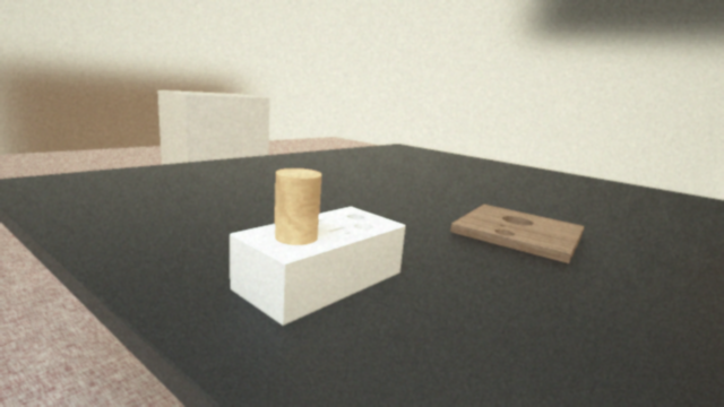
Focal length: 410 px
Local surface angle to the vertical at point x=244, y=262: 0 deg
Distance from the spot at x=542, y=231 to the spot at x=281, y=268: 47.9cm
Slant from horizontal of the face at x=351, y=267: 90 deg
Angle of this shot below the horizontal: 16 deg
